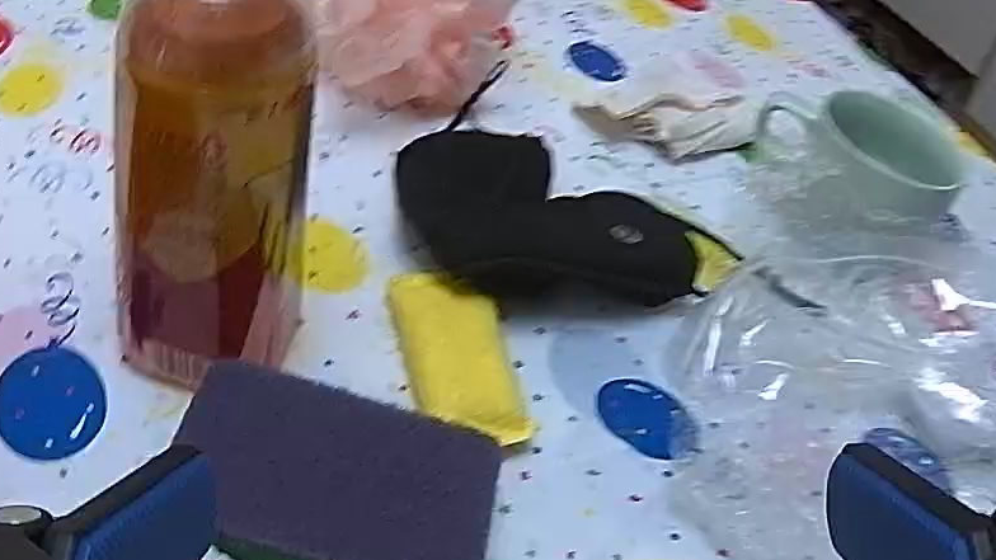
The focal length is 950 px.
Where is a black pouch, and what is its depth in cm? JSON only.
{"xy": [543, 227], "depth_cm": 39.8}
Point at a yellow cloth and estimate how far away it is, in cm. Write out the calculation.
Pixel: (465, 349)
Opposite edges: (406, 377), (506, 344)
Apparent size = sqrt((506 - 406)^2 + (377 - 344)^2) = 105 px
True size: about 4.1 cm
Depth = focal length * true size / apparent size = 950 * 4.1 / 105 = 37.1 cm
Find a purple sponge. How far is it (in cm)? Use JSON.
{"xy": [343, 476], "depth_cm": 29.2}
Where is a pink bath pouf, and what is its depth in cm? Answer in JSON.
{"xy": [427, 3], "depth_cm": 47.3}
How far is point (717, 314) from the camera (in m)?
0.426
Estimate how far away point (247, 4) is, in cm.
25.8
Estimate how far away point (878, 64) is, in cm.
70.0
